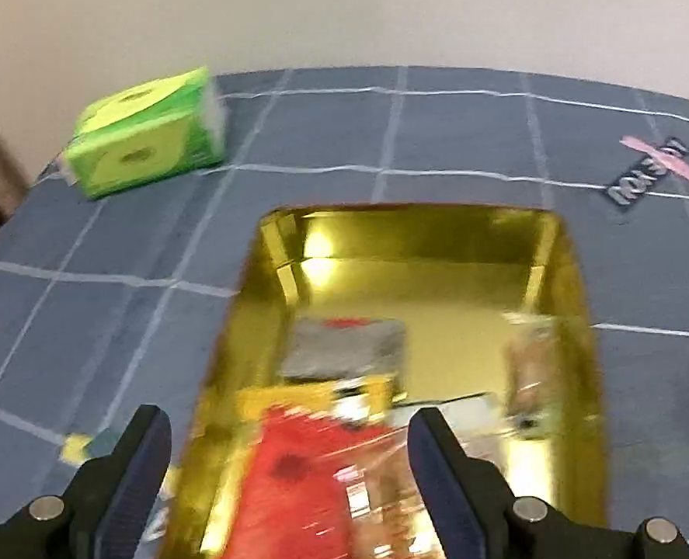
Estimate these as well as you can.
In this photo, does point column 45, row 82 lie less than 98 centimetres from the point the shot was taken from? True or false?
true
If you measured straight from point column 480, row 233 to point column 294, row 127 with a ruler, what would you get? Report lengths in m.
0.220
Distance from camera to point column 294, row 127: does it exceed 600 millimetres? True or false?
false
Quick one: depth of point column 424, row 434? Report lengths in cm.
10.1
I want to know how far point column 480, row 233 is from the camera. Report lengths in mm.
276
